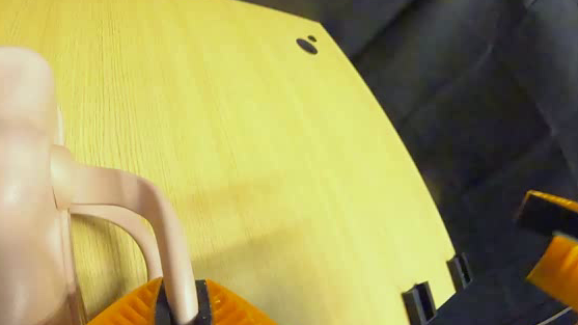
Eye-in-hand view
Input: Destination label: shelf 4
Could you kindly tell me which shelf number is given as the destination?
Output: The destination is shelf 4.
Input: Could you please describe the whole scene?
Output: A light yellow wood-grain surface fills much of the view, with a glossy pinkish-beige object with a curved handle at the left. Orange gripper fingers with black parts show at the bottom and right edges, and two small black pieces sit at the edge of the surface. Dark material fills the background on the right.
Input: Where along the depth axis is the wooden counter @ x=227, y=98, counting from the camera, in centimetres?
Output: 45 centimetres
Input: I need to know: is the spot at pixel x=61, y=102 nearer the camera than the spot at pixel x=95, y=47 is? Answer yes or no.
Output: Yes
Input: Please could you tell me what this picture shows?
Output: It shows an orange and black gripper at the curved handle of a pinkish-beige object on a light wood-grain surface.
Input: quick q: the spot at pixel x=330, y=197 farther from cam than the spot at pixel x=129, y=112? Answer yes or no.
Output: Yes
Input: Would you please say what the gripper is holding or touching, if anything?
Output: One orange finger appears to be touching the curved handle of the pinkish-beige object.
